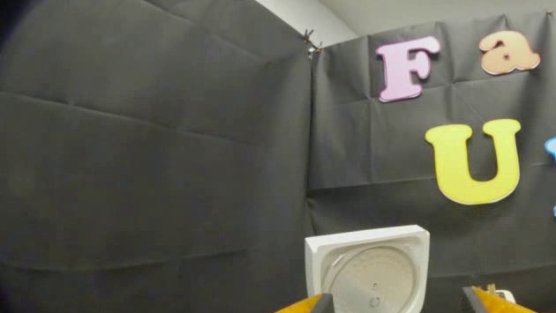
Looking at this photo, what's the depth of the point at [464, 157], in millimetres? roughly 823 millimetres
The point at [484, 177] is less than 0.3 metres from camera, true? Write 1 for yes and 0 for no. 0
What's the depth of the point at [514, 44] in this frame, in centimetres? roughly 77.9 centimetres
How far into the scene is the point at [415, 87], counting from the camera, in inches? roughly 41.5 inches
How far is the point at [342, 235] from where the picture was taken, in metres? roughly 0.458 metres
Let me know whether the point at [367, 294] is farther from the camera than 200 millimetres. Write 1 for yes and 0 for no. 1
